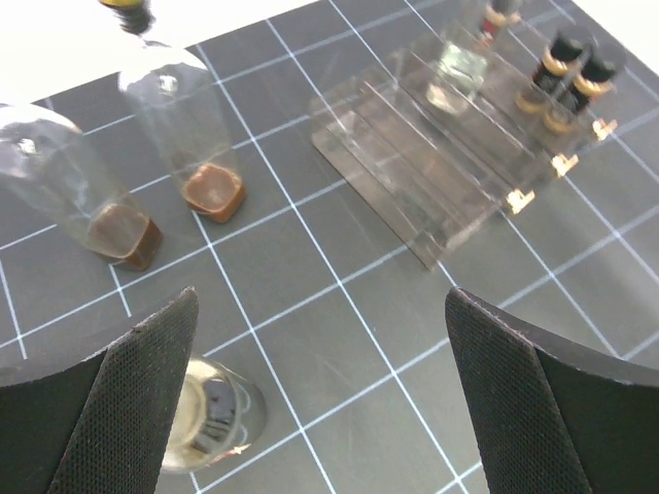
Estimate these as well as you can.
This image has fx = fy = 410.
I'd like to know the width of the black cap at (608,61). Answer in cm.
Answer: From the image, the width of the black cap at (608,61) is estimated at 3.4 cm.
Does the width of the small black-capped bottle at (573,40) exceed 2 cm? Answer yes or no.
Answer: yes
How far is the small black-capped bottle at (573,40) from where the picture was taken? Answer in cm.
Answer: The picture puts the small black-capped bottle at (573,40) at a depth of 44.2 cm.
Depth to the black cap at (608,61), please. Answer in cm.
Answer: The picture puts the black cap at (608,61) at a depth of 43.2 cm.
